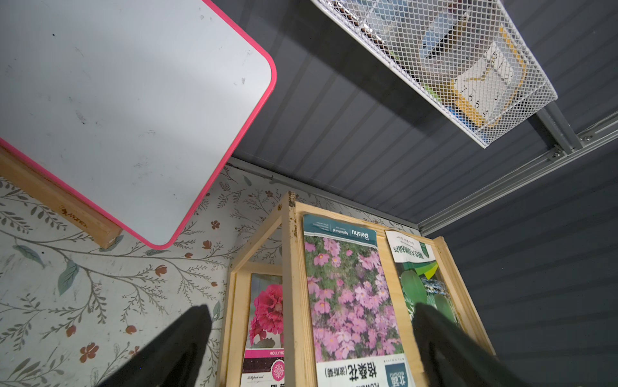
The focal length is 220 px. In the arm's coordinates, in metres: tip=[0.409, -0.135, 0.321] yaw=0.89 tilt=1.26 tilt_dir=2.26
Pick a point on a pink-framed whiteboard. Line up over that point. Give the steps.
Pink-framed whiteboard: at (136, 89)
Spot straight below the gripper: (189, 372)
Gap right in the picture ≈ -0.164 m
Gap up in the picture ≈ 0.221 m
Picture right, in the arm's axes = (cos(yaw), sin(yaw)) = (cos(0.89), sin(0.89)) = (0.629, 0.777)
Picture up, in the arm's axes = (-sin(yaw), cos(yaw)) = (-0.777, 0.629)
Move = gap right × picture right + gap up × picture up = -0.164 × (0.629, 0.777) + 0.221 × (-0.777, 0.629) = (-0.275, 0.012) m
Target = tip + move = (0.409, -0.135) + (-0.275, 0.012) = (0.134, -0.123) m
Length of the move = √((-0.275)² + 0.012²) = 0.275 m
Already lined up (within 0.02 m)? 0.275 ≥ 0.02, so no
